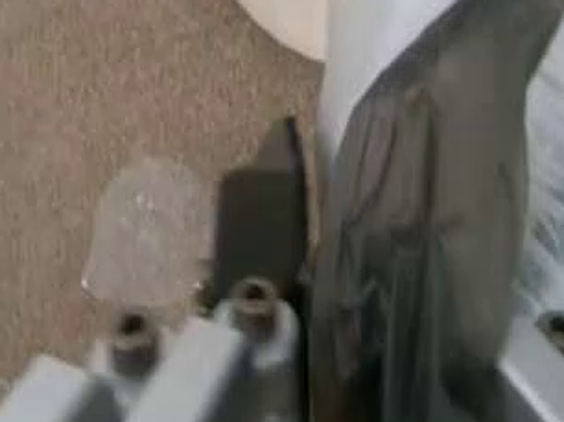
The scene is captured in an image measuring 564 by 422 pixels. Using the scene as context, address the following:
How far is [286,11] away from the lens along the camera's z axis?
1.040ft

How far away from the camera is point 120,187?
1.180 ft

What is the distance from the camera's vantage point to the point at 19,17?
1.211 ft

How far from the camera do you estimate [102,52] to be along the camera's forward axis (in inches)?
14.44

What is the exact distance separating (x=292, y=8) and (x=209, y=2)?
0.079 m

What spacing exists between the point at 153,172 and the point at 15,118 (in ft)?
0.300

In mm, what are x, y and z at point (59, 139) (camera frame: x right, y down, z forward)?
(-137, -33, 362)

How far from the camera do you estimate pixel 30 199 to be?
359 millimetres

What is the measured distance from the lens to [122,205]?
1.177 feet

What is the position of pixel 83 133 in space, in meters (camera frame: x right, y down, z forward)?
(-0.122, -0.036, 0.363)

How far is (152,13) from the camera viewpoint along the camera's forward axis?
36.9 centimetres

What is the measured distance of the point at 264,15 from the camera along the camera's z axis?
0.341 metres

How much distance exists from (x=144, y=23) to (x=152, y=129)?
0.052 metres

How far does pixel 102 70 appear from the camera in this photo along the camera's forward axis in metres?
0.366

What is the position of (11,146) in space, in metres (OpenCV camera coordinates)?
(-0.167, -0.030, 0.362)
